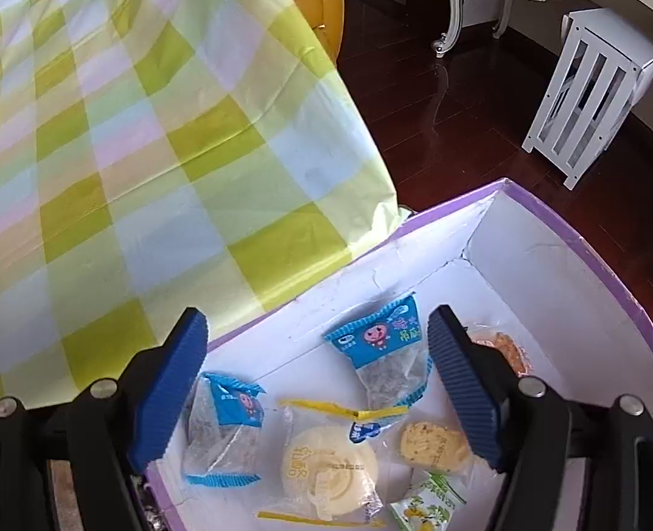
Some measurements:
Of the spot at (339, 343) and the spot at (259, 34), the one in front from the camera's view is the spot at (259, 34).
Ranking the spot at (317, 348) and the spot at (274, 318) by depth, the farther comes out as the spot at (317, 348).
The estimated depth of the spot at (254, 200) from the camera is 8 inches.
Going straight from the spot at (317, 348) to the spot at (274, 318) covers 4 inches.
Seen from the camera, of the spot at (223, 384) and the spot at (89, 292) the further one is the spot at (223, 384).
